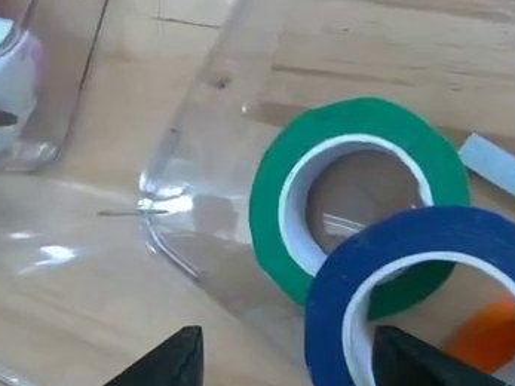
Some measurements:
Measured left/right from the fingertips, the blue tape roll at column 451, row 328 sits 53 mm to the right.
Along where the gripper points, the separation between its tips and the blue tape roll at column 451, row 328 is 39 mm.
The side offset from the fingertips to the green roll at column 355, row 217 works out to 24 mm to the right.
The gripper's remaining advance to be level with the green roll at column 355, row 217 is 59 mm.
